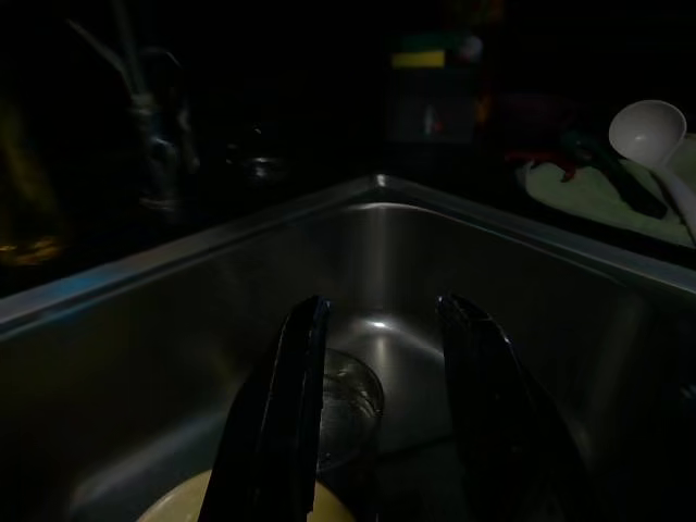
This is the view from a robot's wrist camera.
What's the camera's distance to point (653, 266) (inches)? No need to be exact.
15
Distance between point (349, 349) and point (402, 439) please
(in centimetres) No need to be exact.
13
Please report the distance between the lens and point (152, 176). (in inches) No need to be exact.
16
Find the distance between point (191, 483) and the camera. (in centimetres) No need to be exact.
35
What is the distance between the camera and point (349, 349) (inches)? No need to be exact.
21
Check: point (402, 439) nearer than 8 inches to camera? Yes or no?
No.
